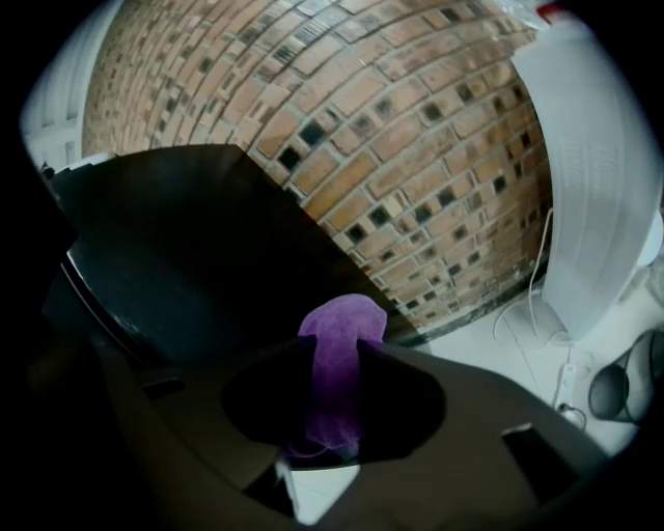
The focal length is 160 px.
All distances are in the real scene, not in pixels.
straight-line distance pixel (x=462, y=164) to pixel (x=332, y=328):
44.3 cm.
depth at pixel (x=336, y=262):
35.4 cm.
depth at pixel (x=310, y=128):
26.9 cm.
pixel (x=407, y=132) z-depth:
25.5 cm.
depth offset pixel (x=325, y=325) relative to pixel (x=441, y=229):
-27.1 cm.
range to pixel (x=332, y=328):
10.0 cm.
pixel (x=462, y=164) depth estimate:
27.1 cm.
